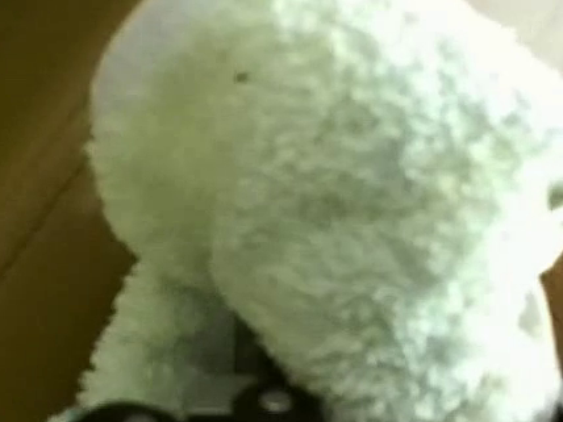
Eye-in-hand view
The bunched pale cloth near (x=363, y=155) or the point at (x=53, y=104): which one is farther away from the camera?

The point at (x=53, y=104)

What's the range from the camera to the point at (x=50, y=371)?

~17 centimeters

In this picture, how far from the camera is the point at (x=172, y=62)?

~14 centimeters

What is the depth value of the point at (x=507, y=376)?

~13 centimeters

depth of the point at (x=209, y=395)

~14 centimeters

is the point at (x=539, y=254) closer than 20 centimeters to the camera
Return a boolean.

True

